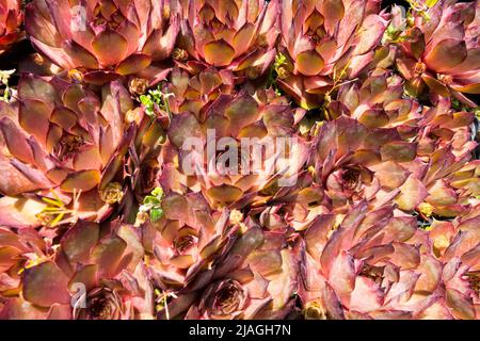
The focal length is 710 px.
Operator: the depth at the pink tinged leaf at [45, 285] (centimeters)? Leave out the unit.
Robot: 37.1
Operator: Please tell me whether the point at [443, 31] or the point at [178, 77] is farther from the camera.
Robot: point at [443, 31]
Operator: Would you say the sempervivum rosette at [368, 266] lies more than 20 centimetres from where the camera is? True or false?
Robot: True
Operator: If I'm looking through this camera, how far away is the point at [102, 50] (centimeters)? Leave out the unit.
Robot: 43.8
